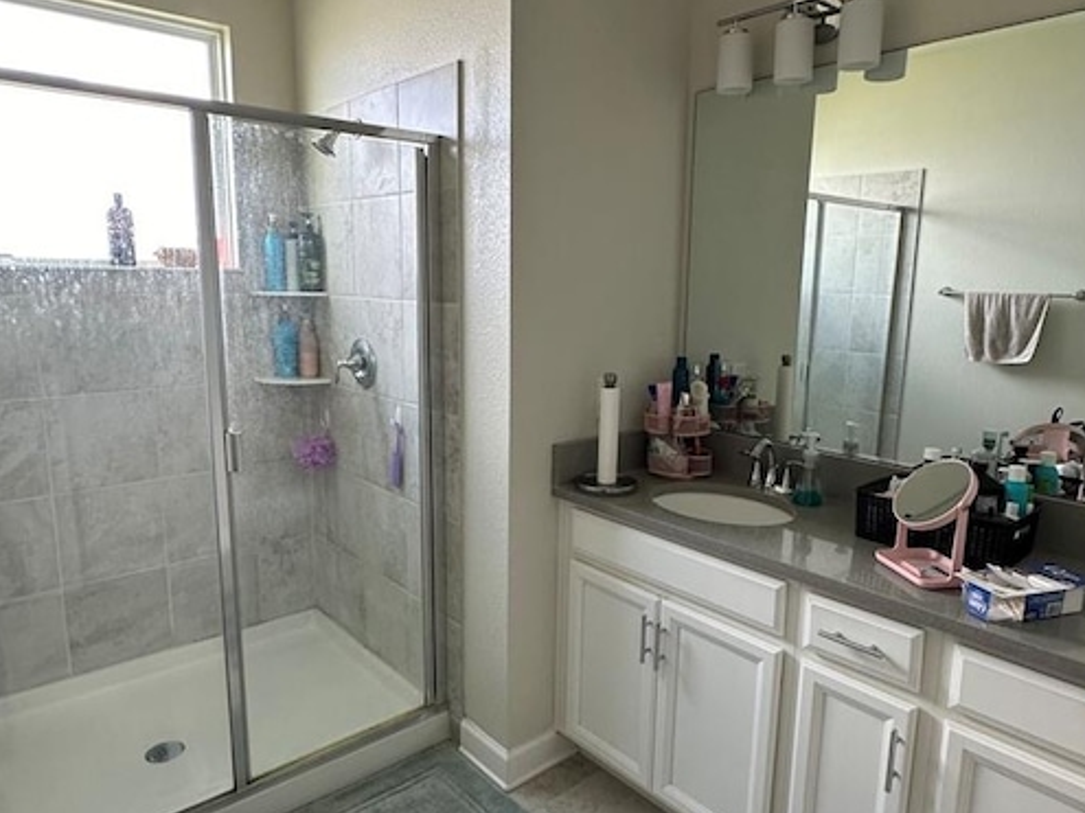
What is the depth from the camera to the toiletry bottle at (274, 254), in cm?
242.2
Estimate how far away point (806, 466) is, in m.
2.08
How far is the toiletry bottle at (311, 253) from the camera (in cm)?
250.3
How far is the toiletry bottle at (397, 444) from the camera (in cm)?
249.6
